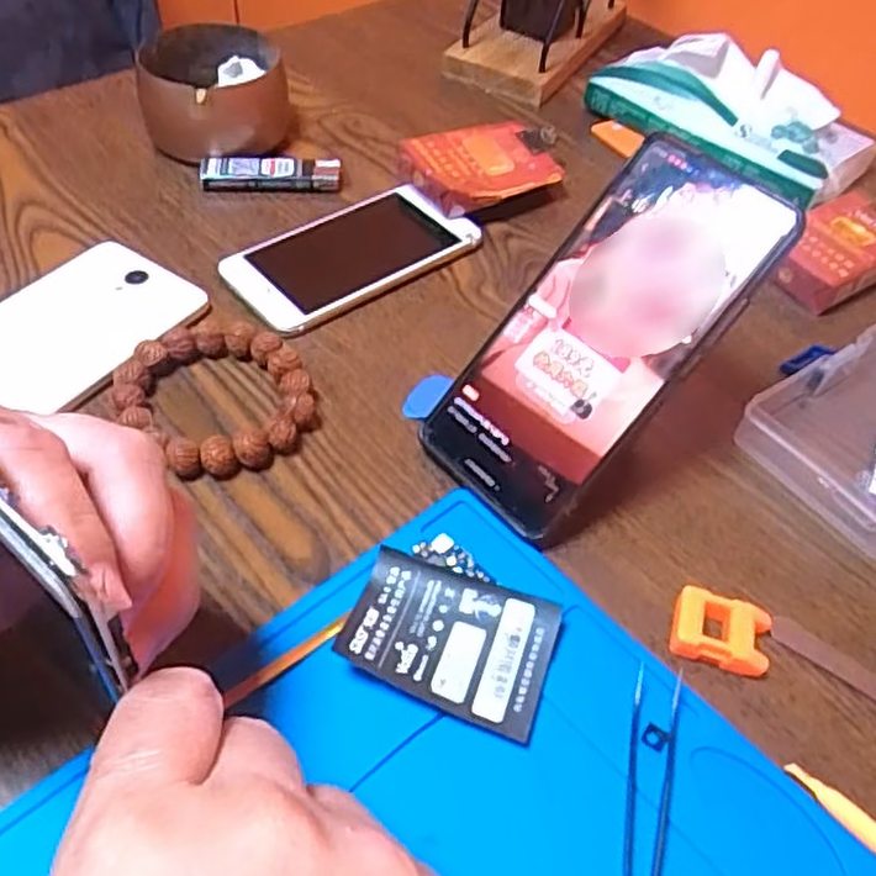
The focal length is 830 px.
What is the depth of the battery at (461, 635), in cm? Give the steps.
Edge pixels: (358, 600), (546, 678)
Actual size parallel to the image plane ≈ 7.4 cm
Apparent size = sqrt((546 - 358)^2 + (678 - 600)^2) = 204 px
Distance from the camera = focal length * actual size / apparent size = 830 * 7.4 / 204 = 30.1 cm
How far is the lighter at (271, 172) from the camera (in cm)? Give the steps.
Edge pixels: (198, 175), (342, 175)
Actual size parallel to the image plane ≈ 8.4 cm
Apparent size = 342 - 198 = 144 px
Distance from the camera = focal length * actual size / apparent size = 830 * 8.4 / 144 = 48.4 cm
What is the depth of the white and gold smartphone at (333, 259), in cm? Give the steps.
Edge pixels: (250, 309), (469, 219)
Actual size parallel to the image plane ≈ 12.7 cm
Apparent size = sqrt((469 - 250)^2 + (309 - 219)^2) = 237 px
Distance from the camera = focal length * actual size / apparent size = 830 * 12.7 / 237 = 44.5 cm
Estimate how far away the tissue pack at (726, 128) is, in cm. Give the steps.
Edge pixels: (590, 76), (829, 181)
Actual size parallel to the image plane ≈ 16.8 cm
Apparent size = sqrt((829 - 590)^2 + (181 - 76)^2) = 261 px
Distance from the camera = focal length * actual size / apparent size = 830 * 16.8 / 261 = 53.4 cm
